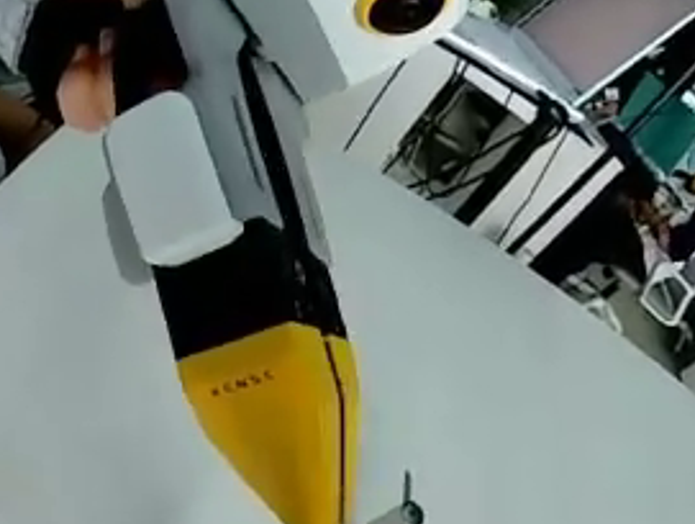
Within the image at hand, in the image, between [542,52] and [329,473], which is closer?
[329,473]

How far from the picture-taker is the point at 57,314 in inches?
10.36

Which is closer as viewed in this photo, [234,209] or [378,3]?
[234,209]

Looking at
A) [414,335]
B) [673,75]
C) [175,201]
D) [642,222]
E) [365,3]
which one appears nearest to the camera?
[175,201]

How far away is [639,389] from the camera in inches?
24.90

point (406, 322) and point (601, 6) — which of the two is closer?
point (406, 322)

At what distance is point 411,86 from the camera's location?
1986 millimetres

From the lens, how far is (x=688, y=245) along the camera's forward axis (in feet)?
7.07

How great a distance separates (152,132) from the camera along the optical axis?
3.67 inches

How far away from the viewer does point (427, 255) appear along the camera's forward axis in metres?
0.52

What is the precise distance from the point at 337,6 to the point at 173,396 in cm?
21.4

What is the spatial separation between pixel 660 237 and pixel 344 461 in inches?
101.59

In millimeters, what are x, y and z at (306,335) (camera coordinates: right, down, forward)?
(-8, 13, 100)

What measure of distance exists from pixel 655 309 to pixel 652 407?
2.05 metres

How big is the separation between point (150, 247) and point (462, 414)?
1.123 ft

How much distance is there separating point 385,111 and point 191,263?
6.849 feet

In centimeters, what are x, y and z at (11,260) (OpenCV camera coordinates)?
(-18.9, -0.6, 26.8)

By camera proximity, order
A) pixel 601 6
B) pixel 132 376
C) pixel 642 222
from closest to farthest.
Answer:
pixel 132 376 < pixel 601 6 < pixel 642 222

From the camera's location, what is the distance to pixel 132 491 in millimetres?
221

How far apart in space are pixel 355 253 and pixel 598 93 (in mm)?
369

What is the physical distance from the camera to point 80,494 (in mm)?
206

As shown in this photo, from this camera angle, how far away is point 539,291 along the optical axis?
0.63m

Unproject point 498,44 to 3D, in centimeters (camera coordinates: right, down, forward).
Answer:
(20.1, -28.8, 66.0)
